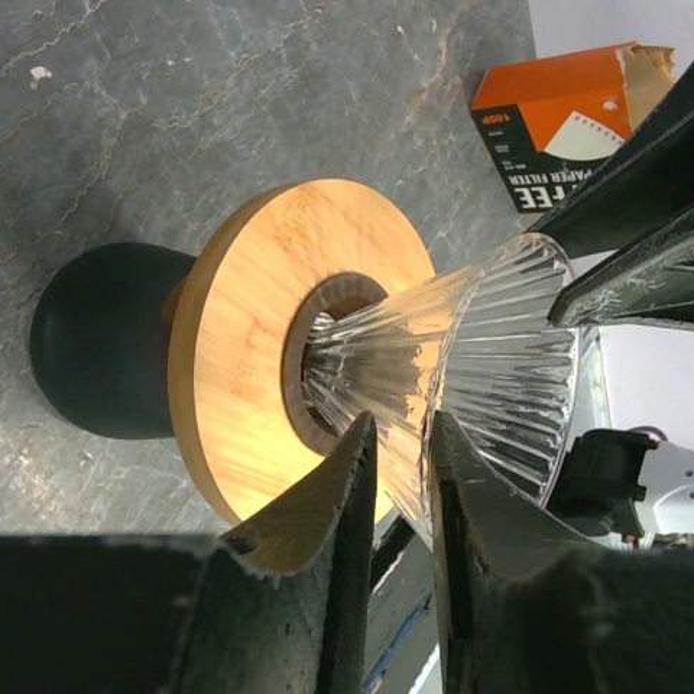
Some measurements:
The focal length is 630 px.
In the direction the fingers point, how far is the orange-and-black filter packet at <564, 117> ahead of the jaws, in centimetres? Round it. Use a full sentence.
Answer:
The orange-and-black filter packet at <564, 117> lies ahead of the gripper tips, along the gripper axis, by 38 cm.
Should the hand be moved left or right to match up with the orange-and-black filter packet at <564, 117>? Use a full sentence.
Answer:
From the hand's current position, the orange-and-black filter packet at <564, 117> is to the right.
